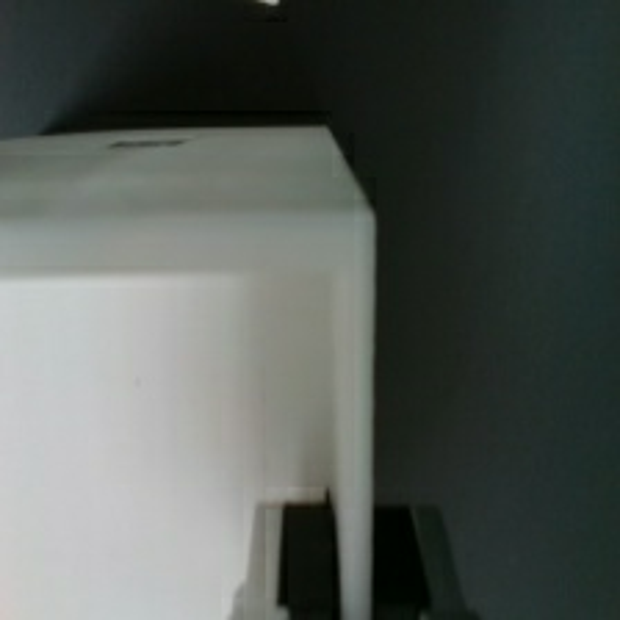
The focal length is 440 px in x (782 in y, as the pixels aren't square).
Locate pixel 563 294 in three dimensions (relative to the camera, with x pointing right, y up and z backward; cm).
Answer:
(10.4, 0.2, -18.3)

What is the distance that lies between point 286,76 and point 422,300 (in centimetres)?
7.5

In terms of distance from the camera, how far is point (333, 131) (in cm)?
17.0

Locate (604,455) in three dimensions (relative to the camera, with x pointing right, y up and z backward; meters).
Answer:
(0.129, -0.038, -0.195)

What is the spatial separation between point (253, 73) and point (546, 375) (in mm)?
142

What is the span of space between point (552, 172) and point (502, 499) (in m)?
0.08

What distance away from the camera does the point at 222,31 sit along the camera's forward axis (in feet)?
0.54

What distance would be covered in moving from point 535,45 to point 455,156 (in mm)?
37

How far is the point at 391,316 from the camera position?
0.599ft

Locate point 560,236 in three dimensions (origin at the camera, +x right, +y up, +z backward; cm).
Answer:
(10.1, 1.6, -18.0)

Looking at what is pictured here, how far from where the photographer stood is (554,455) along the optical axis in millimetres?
194

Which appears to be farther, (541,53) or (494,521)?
(494,521)

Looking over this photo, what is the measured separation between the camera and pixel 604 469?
7.72 inches

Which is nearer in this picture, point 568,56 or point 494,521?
point 568,56

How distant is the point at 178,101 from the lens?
16.7 cm

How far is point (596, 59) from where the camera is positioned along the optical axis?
6.68 inches

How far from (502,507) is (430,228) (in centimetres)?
8.1

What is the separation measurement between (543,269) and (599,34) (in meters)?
0.05

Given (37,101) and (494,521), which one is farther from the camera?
(494,521)

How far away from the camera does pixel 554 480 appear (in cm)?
19.6

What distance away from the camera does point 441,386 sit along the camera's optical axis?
188 mm
